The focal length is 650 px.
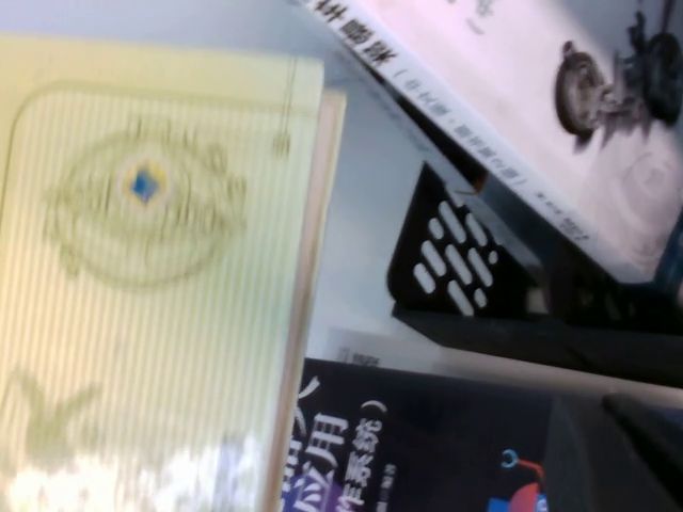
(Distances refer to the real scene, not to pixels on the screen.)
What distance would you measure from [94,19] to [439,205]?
428 millimetres

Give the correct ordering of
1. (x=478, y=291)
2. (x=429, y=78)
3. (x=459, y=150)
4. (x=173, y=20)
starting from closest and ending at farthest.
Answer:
(x=429, y=78), (x=459, y=150), (x=478, y=291), (x=173, y=20)

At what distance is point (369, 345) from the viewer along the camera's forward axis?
1.393ft

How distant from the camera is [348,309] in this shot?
1.494 ft

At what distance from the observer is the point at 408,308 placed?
0.324 m

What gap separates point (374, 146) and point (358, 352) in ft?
0.584

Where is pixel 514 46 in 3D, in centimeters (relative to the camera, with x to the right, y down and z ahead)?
(5.8, -7.4, 21.6)

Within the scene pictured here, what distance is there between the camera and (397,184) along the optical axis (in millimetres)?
479

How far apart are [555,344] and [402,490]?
0.085 metres

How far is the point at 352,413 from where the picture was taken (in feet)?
0.983

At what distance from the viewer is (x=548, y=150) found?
0.230 meters

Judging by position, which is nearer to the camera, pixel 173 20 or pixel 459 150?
pixel 459 150

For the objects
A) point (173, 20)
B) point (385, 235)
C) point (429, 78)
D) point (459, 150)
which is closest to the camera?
point (429, 78)

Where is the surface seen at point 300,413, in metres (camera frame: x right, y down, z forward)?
(-0.019, 0.071, 0.322)

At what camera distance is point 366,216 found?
487 millimetres

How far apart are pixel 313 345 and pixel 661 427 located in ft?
1.215

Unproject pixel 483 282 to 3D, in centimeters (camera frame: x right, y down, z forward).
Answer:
(8.0, 0.7, 36.0)

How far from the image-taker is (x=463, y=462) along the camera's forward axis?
25.2 centimetres

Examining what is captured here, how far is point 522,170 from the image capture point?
0.227 m

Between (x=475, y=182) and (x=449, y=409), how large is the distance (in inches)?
3.72

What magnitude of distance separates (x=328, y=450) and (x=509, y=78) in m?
0.180

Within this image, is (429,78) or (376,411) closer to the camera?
(429,78)

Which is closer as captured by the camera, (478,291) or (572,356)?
(572,356)
